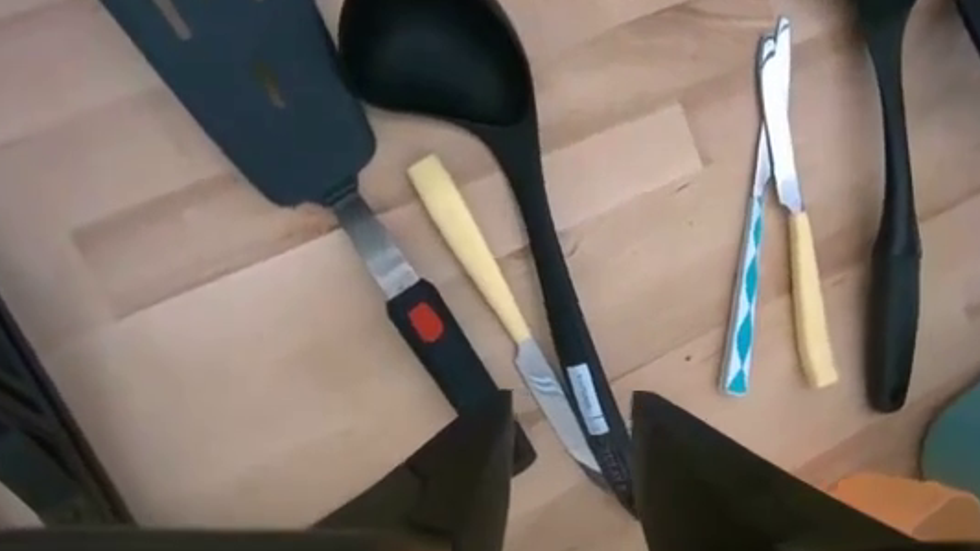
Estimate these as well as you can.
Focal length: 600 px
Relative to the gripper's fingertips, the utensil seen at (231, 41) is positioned 14.1 centimeters to the left, 7.7 centimeters up and 19.4 centimeters forward.
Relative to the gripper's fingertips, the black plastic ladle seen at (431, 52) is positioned 5.3 centimeters to the left, 7.2 centimeters up and 20.6 centimeters forward.
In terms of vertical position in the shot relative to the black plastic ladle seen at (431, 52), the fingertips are further down.
